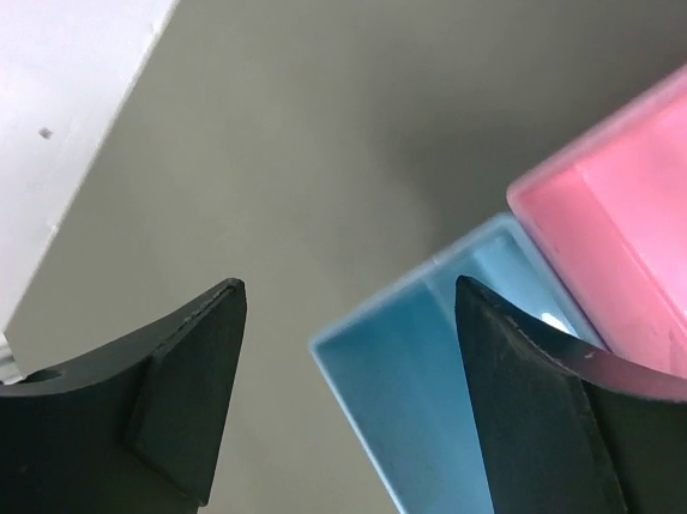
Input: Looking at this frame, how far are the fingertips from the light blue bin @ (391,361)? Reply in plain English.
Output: Distance from the fingertips to the light blue bin @ (391,361): 29 mm.
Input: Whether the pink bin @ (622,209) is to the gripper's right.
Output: yep
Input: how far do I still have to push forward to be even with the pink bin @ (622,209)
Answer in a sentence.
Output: The axial distance from the jaws to the pink bin @ (622,209) is 20 mm.
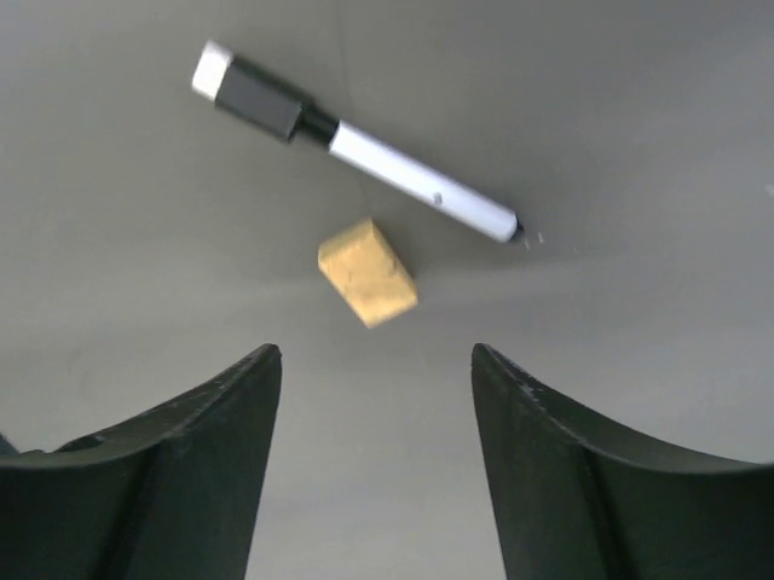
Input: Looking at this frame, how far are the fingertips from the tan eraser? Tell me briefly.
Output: Distance from the fingertips to the tan eraser: 33 mm.
